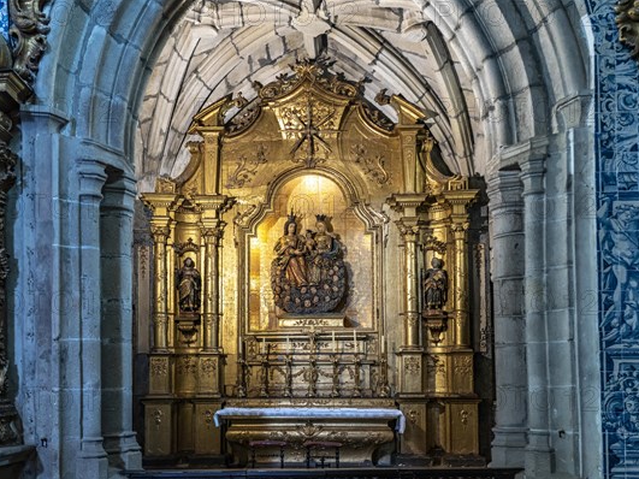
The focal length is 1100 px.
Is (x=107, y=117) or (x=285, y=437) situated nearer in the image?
(x=107, y=117)

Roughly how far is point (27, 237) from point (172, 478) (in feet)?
7.14

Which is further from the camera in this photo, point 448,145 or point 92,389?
point 448,145

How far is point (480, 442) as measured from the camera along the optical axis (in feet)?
44.2

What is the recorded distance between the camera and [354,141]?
14269 millimetres

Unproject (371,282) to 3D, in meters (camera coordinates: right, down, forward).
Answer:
(0.66, 0.55, 14.11)

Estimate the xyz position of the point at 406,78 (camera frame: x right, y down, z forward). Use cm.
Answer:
(111, -205, 1406)

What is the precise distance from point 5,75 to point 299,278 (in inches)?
288

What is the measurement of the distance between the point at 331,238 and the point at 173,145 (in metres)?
2.40

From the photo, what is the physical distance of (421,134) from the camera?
46.0 feet

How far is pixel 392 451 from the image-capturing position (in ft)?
44.2

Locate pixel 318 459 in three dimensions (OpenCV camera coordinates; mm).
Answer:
(-15, 2660, 13336)

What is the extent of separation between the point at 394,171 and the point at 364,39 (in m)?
1.71

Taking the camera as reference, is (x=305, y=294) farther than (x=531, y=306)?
Yes

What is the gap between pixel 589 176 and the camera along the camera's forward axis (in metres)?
7.21

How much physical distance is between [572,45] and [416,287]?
232 inches

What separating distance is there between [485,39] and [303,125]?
5133mm

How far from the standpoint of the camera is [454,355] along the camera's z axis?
13481mm

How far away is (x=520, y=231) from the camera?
946cm

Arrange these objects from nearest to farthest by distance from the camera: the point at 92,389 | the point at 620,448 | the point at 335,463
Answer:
the point at 620,448, the point at 92,389, the point at 335,463

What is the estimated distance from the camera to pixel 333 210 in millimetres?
14314

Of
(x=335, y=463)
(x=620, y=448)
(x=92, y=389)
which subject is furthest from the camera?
(x=335, y=463)

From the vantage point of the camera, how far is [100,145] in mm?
8129
